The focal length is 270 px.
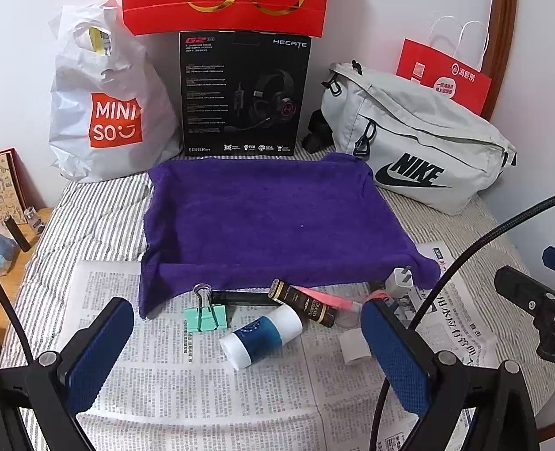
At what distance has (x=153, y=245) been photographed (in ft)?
0.893

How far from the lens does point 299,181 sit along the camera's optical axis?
0.444 m

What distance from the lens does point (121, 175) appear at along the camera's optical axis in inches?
15.93

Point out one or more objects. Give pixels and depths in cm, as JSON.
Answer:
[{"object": "binder clip", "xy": [206, 315], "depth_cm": 25.4}]

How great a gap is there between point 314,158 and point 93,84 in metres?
0.413

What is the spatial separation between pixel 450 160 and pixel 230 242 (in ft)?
1.277

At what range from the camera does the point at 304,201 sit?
41.8cm

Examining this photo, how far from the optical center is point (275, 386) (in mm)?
225

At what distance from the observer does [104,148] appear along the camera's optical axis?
1.118 ft

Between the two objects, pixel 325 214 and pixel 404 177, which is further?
pixel 404 177

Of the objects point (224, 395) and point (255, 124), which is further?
point (255, 124)

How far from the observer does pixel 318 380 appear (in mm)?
234

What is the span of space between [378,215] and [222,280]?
0.829 feet

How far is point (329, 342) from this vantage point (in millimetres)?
267

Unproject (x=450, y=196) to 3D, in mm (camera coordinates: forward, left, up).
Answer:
(427, -323, 52)

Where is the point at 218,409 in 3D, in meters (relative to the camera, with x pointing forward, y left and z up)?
(0.200, 0.049, -0.167)

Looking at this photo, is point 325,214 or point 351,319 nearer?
point 351,319

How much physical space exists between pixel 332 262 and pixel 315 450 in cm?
20.0
